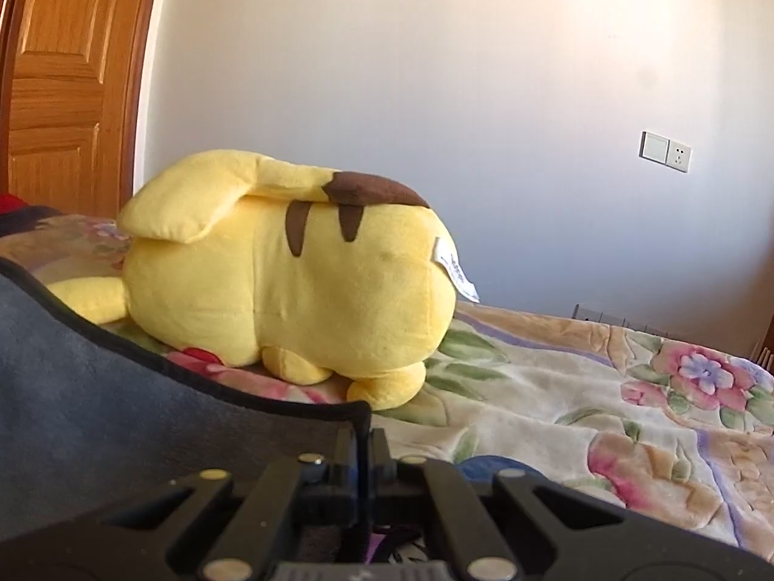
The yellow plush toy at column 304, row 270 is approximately 21.4 centimeters in width.
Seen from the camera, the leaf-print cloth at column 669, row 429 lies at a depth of 43.0 centimeters.
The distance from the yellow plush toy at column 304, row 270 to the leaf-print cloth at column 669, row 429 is 44.9 centimeters.
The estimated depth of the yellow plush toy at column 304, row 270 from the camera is 42.4 centimeters.
